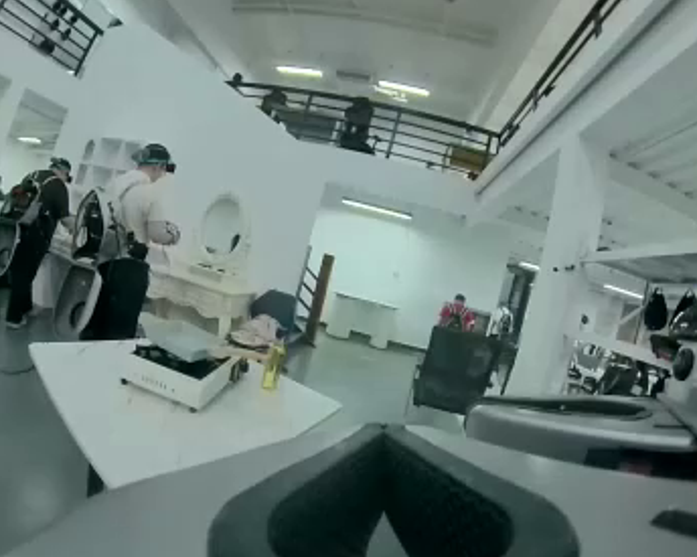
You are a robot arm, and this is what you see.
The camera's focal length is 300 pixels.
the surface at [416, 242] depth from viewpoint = 5.25 meters.
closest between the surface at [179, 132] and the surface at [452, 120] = The surface at [179, 132].
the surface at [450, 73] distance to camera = 6.26 meters.
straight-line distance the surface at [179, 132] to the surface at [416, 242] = 3.92 meters.
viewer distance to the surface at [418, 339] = 5.15 meters.
